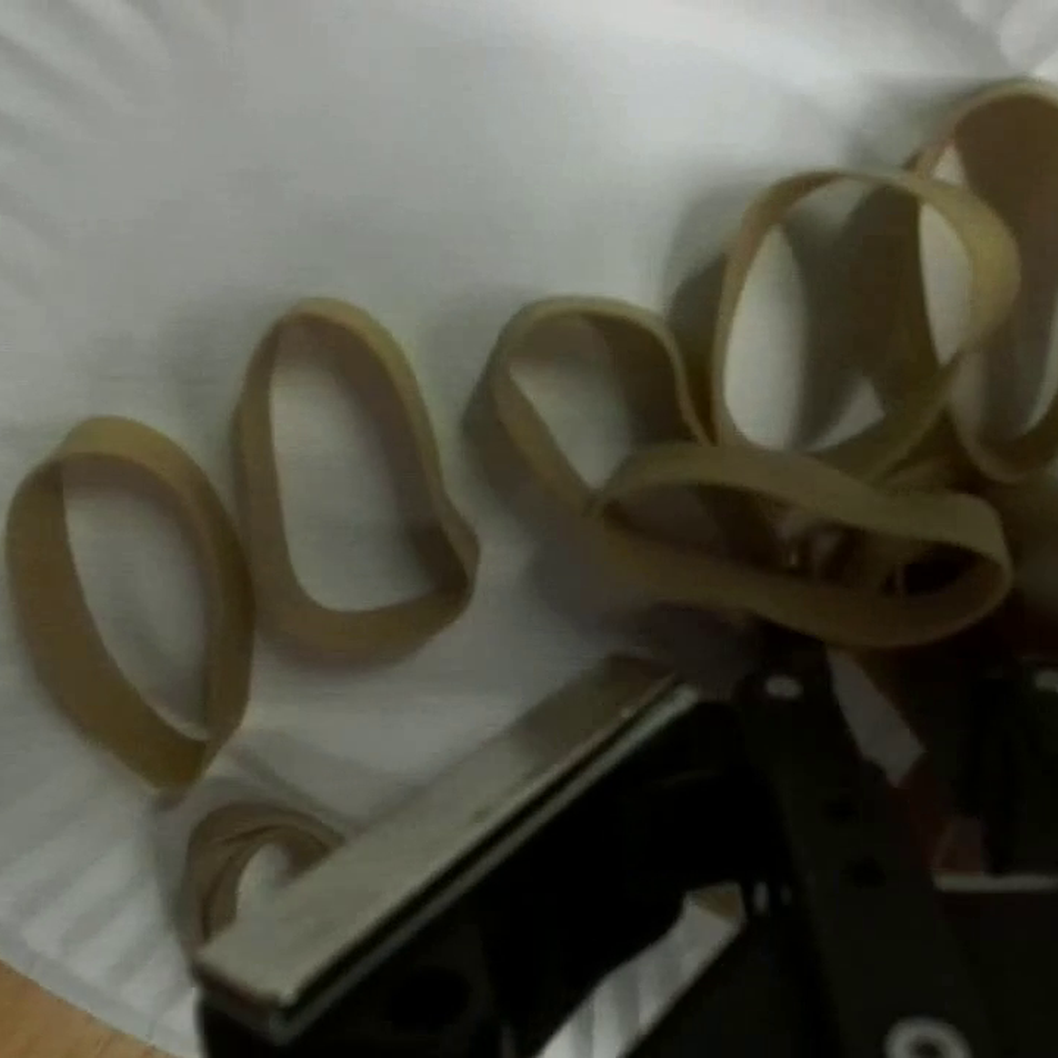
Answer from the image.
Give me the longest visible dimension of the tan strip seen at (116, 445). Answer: 5.6 centimetres
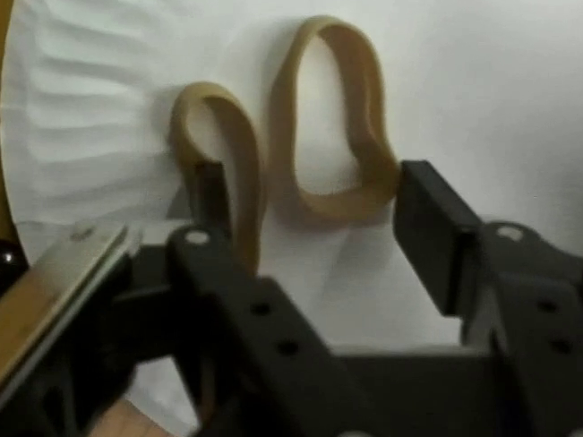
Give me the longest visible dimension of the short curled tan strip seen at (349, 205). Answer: 5.6 centimetres
